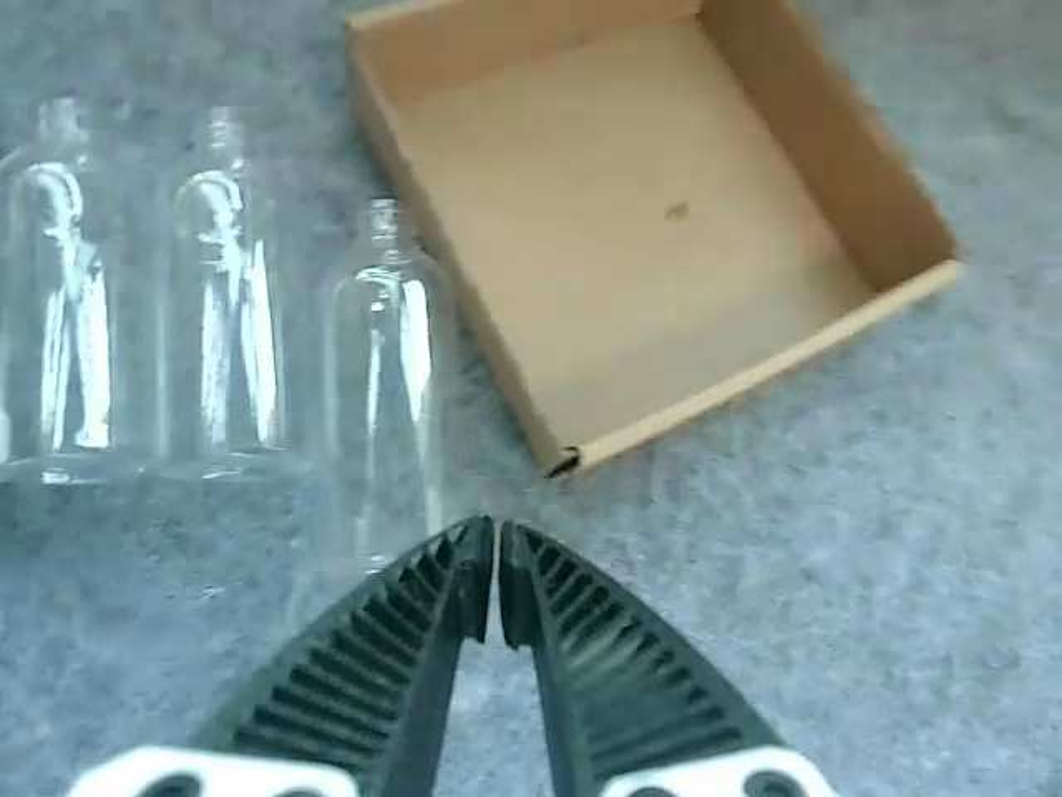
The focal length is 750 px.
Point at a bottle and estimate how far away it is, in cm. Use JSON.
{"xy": [384, 382], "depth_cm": 24.0}
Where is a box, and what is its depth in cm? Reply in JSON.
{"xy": [631, 218], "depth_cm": 27.2}
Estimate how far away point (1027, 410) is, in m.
0.285
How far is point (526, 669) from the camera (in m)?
0.226
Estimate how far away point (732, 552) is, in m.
0.248
